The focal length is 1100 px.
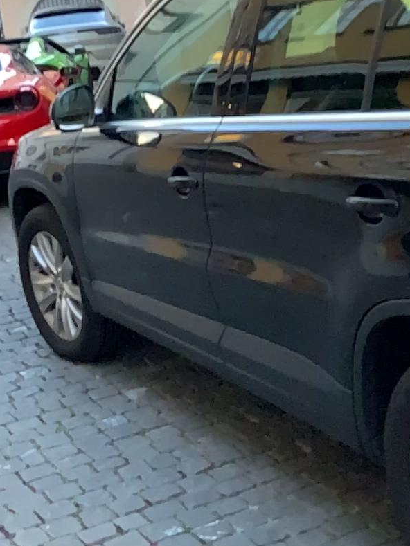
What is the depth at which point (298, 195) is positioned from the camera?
8.78 feet

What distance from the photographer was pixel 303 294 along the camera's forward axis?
2752 millimetres

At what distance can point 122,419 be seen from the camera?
396 cm

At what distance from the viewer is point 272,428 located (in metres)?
3.74

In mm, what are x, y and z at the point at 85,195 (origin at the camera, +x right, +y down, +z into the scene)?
(-422, -274, 3890)

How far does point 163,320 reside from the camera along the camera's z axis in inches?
142

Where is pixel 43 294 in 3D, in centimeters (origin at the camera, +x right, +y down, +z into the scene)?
(-66, 8, 456)

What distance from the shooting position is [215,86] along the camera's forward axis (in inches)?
120

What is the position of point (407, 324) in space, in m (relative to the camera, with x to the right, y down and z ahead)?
(0.48, 0.12, 2.62)

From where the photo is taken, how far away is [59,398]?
421 centimetres

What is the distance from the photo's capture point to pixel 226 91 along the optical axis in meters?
3.04

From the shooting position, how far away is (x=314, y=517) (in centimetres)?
311
